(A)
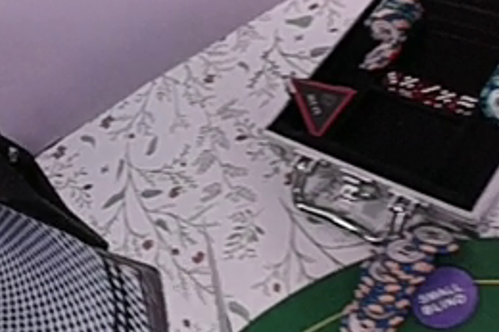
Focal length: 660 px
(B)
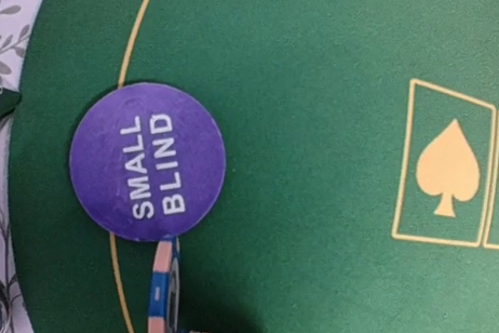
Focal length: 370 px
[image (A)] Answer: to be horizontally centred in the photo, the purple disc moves left.
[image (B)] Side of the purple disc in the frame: left.
